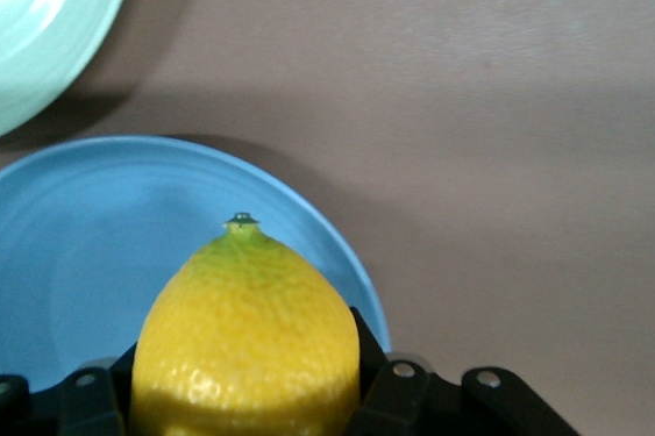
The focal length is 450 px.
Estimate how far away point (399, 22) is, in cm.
18.2
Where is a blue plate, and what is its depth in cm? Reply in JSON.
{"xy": [42, 276], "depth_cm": 20.2}
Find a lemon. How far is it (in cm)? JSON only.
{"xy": [247, 351], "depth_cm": 9.9}
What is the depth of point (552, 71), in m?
0.184
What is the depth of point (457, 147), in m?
0.192
